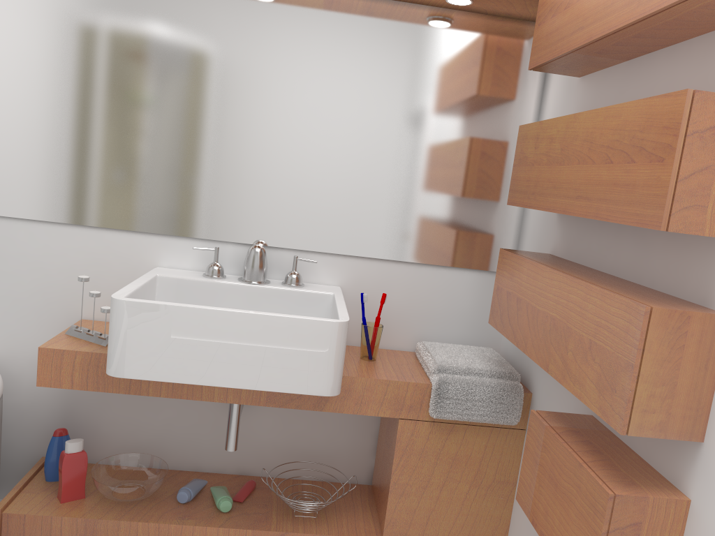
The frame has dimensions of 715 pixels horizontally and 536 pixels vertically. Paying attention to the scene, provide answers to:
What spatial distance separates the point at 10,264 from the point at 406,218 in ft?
4.56

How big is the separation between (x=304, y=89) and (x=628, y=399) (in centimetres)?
147

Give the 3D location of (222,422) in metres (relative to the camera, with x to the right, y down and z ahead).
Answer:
(-0.50, 0.57, 2.29)

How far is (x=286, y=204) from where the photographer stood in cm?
218

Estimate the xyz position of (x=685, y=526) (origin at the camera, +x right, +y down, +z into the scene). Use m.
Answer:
(0.63, 0.49, 1.18)

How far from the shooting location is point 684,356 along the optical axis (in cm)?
113

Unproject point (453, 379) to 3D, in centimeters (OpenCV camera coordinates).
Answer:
(30, 35, 195)

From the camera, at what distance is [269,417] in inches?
90.7

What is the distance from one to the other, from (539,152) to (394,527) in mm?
1264

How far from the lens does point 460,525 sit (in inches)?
80.2

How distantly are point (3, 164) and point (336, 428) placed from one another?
1.49 metres

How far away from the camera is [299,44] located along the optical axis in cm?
210

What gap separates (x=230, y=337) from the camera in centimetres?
169

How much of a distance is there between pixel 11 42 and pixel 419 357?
173 centimetres

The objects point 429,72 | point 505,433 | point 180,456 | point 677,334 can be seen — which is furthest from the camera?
point 180,456

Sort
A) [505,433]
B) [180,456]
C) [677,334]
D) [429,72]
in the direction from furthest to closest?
[180,456]
[429,72]
[505,433]
[677,334]

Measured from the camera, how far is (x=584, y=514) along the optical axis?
49.0 inches

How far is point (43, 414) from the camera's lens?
224 centimetres

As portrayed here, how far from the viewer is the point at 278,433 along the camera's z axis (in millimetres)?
2317

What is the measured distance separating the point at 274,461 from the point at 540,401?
1020 mm

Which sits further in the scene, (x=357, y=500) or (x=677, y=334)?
(x=357, y=500)

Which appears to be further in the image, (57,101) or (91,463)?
(91,463)

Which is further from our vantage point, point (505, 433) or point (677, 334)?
point (505, 433)
